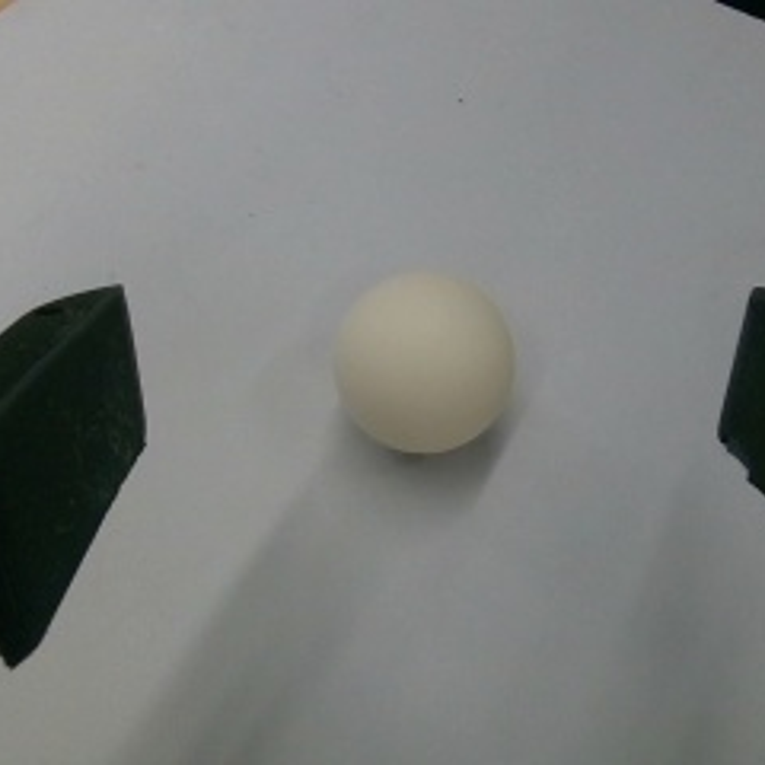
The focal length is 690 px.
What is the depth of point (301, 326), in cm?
18.2
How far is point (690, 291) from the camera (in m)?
0.199
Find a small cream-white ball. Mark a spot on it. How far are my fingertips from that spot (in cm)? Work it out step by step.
Where the fingertips would meet: pixel (418, 352), depth ~ 10.8 cm
Small cream-white ball: pixel (425, 358), depth ~ 13.7 cm
Ahead = object depth - fingertip depth = 13.7 - 10.8 = 2.9 cm
Right of the fingertips ~ 0.3 cm
Down from the fingertips ~ 0.0 cm
Distance = sqrt(ahead**2 + right**2 + down**2) = sqrt(2.9**2 + 0.3**2 + 0.0**2) = 2.9 cm
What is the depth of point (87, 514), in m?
0.083
